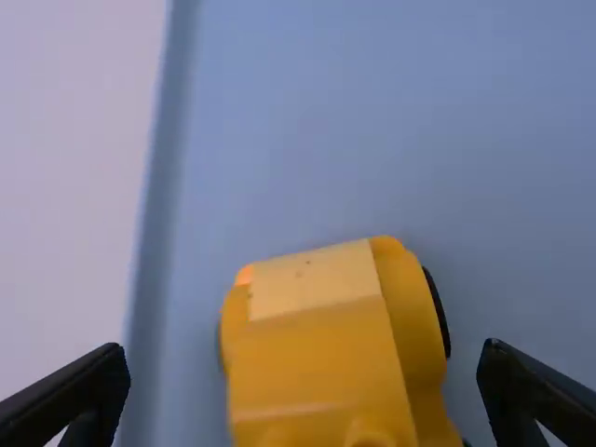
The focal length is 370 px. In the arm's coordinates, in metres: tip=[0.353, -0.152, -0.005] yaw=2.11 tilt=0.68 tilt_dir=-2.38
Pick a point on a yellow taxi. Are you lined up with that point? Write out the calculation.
Yellow taxi: at (317, 364)
Going straight down, the gripper lands at: (301, 361)
Gap right in the picture ≈ 0.007 m
Gap up in the picture ≈ 0.002 m
Picture right, in the arm's axes = (cos(yaw), sin(yaw)) = (cos(2.11), sin(2.11)) = (-0.513, 0.858)
Picture up, in the arm's axes = (-sin(yaw), cos(yaw)) = (-0.858, -0.513)
Move = gap right × picture right + gap up × picture up = 0.007 × (-0.513, 0.858) + 0.002 × (-0.858, -0.513) = (-0.005, 0.005) m
Target = tip + move = (0.353, -0.152) + (-0.005, 0.005) = (0.348, -0.147) m
Length of the move = √((-0.005)² + 0.005²) = 0.007 m
Lined up (within 0.02 m)? 0.007 < 0.02, so yes
